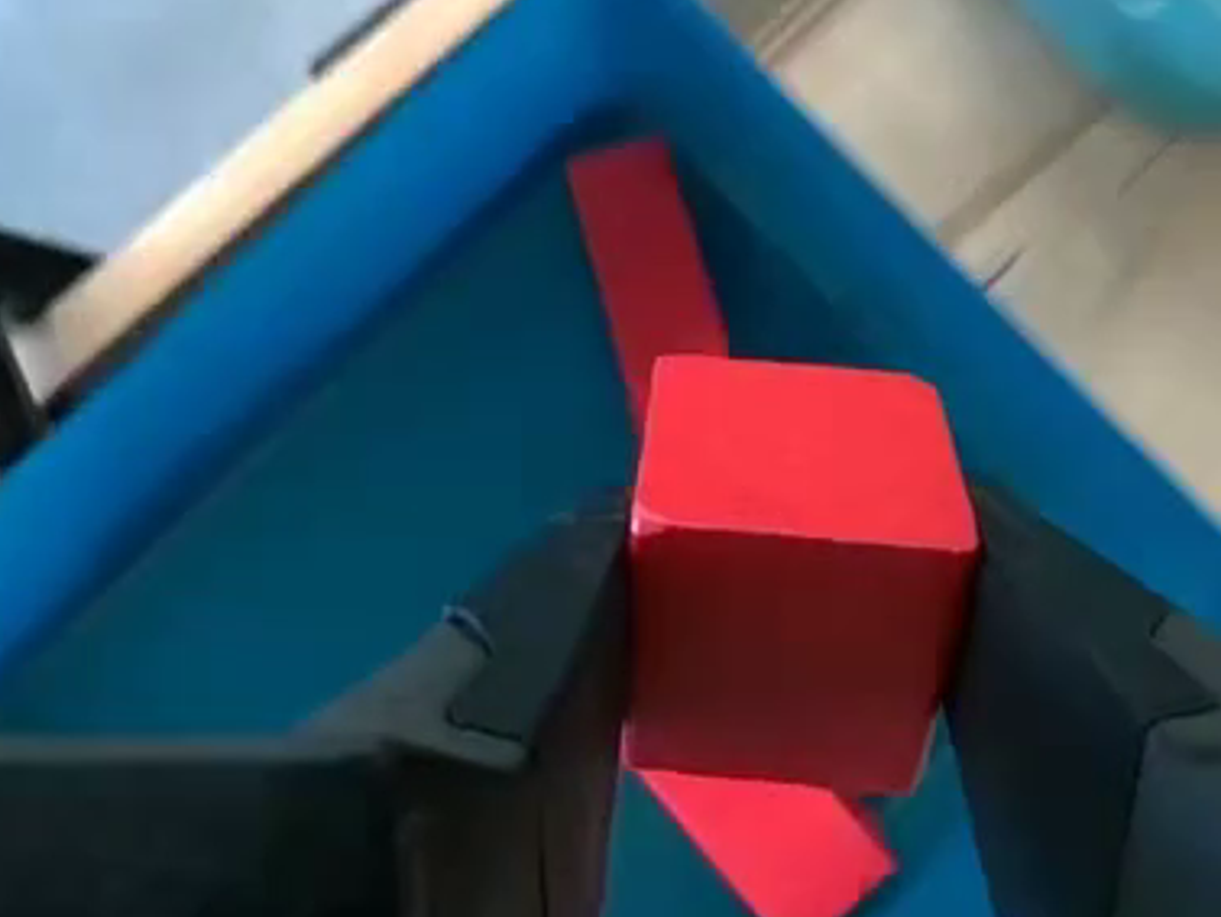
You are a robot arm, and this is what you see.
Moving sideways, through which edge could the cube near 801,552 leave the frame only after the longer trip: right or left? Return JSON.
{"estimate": "left"}
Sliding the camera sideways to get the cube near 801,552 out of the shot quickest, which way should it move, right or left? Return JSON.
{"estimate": "left"}
